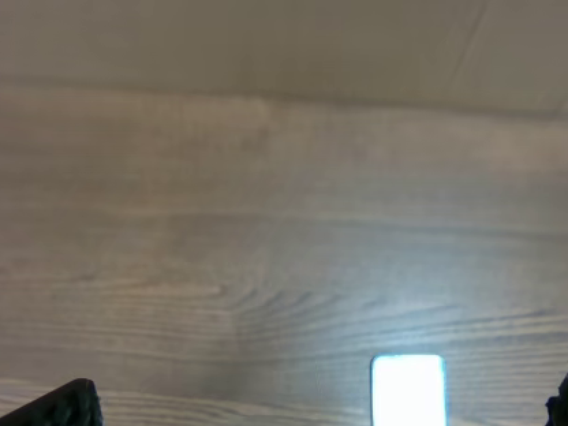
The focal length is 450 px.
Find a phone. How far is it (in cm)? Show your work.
Location: (407, 376)
Endpoints: (373, 424), (447, 422)
Size in pixels = sqrt((447 - 373)^2 + (424 - 422)^2) = 74 px
Actual size: about 7.7 cm
Distance = focal length * actual size / size in pixels = 450 * 7.7 / 74 = 46.8 cm
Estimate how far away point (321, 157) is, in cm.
55.7
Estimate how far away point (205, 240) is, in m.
0.523
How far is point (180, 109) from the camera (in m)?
0.578
